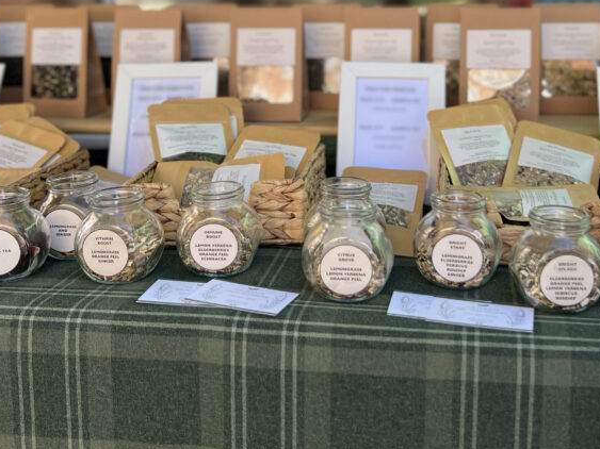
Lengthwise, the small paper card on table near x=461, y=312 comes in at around 16.0 cm.
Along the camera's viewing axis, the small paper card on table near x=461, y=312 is 116.2 cm out.
